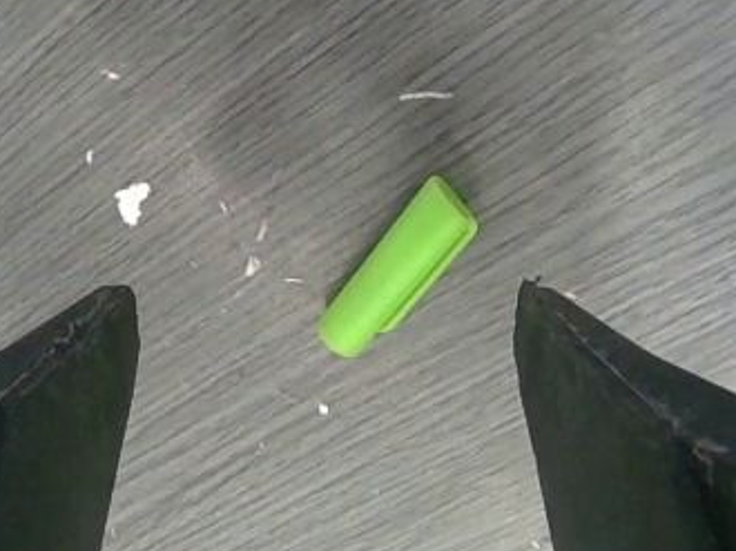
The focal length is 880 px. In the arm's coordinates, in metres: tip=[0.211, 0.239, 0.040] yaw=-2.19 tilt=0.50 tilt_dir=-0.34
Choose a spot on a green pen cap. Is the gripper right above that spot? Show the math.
Green pen cap: at (436, 228)
Spot straight below the gripper: (345, 227)
Error right in the picture ≈ 0.019 m
Error up in the picture ≈ 0.005 m
Picture right, in the arm's axes = (cos(yaw), sin(yaw)) = (cos(-2.19), sin(-2.19)) = (-0.580, -0.814)
Picture up, in the arm's axes = (-sin(yaw), cos(yaw)) = (0.814, -0.580)
Move = error right × picture right + error up × picture up = 0.019 × (-0.580, -0.814) + 0.005 × (0.814, -0.580) = (-0.007, -0.018) m
New position = tip + move = (0.211, 0.239) + (-0.007, -0.018) = (0.204, 0.221) m
Length of the move = √((-0.007)² + (-0.018)²) = 0.019 m
Lined up (within 0.02 m)? 0.019 < 0.02, so yes
